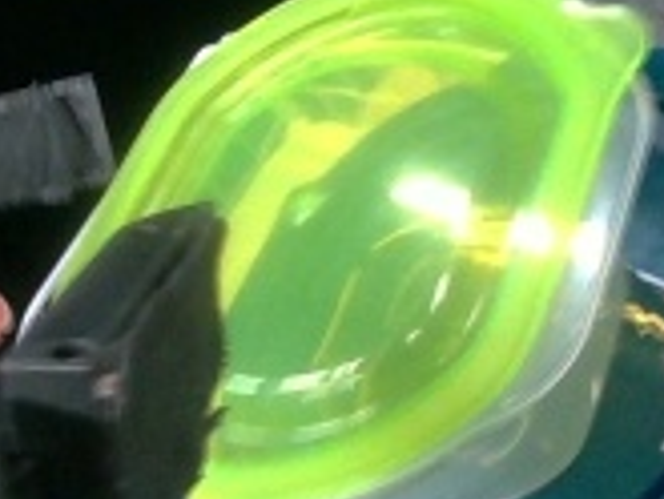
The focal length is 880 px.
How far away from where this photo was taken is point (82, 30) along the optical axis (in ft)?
4.13

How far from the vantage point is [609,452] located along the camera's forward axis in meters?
0.17

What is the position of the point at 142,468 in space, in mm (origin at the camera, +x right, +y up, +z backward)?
(-16, -18, -75)

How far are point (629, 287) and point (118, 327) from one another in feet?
0.43

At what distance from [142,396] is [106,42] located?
1293 millimetres

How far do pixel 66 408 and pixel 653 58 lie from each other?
6.83 inches

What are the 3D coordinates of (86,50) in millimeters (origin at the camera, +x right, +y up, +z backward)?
(-349, 286, -1268)

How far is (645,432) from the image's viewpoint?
163 millimetres

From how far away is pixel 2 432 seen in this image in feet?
0.23

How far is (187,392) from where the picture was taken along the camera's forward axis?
0.09m

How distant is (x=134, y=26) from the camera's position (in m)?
1.32

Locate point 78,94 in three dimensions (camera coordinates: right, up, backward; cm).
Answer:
(-5.6, 3.5, -19.9)

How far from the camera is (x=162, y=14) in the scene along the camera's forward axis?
4.411 feet

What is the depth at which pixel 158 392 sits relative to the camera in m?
0.08

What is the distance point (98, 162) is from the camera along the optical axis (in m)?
0.20
